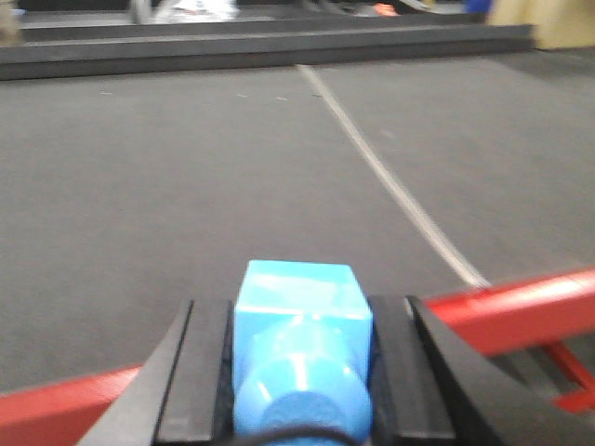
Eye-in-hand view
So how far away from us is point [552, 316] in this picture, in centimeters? 61.5 cm.
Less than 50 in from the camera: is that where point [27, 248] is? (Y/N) Y.
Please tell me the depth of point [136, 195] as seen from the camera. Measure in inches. 30.3 in.
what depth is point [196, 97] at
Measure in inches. 43.4 in.
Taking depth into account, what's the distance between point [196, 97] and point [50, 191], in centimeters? 44.3 cm.
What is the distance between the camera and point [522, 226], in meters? 0.738 m.
